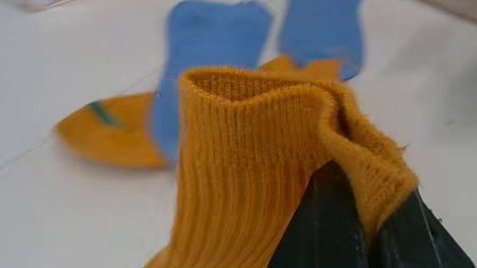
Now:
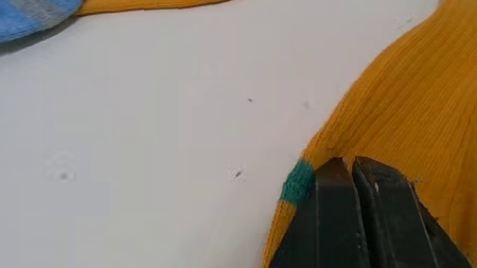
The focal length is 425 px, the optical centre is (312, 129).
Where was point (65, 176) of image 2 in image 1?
hidden
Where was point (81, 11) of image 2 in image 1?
hidden
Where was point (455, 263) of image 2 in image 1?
on the gripper
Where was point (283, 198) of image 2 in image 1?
hidden
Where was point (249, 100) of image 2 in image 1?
hidden
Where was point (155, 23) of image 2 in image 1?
hidden
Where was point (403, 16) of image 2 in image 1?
[422, 149]
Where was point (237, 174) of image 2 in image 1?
hidden
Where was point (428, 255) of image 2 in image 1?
on the gripper
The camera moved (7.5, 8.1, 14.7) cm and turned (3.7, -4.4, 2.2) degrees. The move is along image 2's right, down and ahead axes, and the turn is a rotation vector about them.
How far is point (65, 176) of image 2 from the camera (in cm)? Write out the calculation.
In image 1: hidden, so can't triangulate
Depth ≈ 11.0 cm
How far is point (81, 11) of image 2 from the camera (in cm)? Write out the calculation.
In image 1: hidden, so can't triangulate
Depth ≈ 16.4 cm
